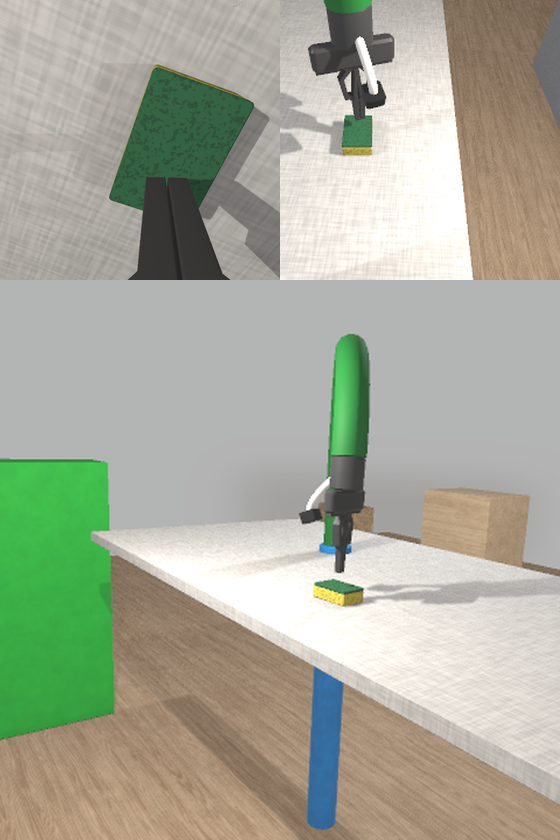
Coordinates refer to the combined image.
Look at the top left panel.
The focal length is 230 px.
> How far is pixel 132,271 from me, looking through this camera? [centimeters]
Its depth is about 20.9 cm.
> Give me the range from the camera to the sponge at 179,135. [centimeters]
It's about 12.6 cm away.
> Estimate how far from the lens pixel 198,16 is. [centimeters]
13.0 cm.
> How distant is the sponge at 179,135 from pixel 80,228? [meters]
Around 0.126 m, point to point.
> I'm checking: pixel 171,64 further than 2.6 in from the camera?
yes
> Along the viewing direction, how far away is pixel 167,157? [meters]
0.131 m.
